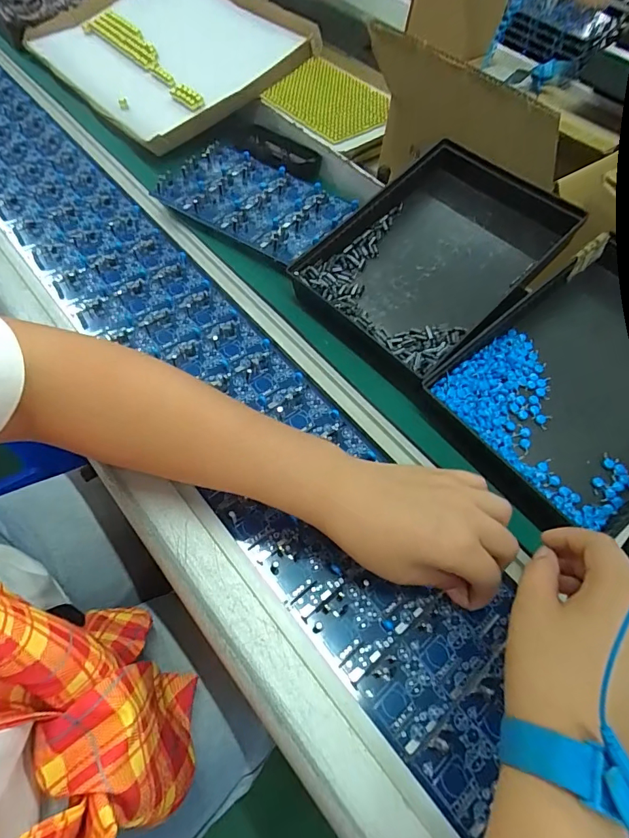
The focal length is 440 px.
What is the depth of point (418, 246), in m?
0.400
